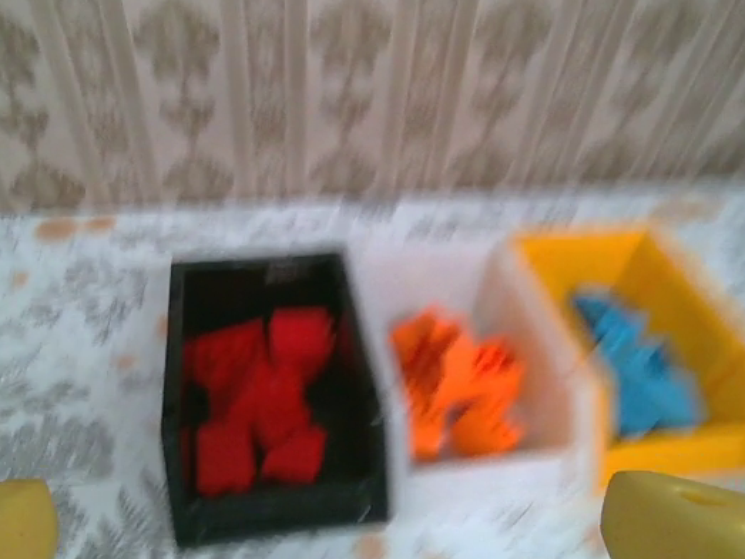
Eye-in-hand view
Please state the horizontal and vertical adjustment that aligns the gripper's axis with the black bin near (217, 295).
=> left by 7.4 cm; down by 9.9 cm
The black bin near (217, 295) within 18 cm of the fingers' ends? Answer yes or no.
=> no
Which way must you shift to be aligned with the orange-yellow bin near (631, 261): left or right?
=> right
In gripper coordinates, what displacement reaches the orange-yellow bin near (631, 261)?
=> right by 24.0 cm; down by 9.0 cm; forward by 32.8 cm
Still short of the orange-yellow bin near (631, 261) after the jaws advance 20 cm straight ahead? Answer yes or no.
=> yes
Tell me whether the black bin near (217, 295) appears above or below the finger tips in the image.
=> above
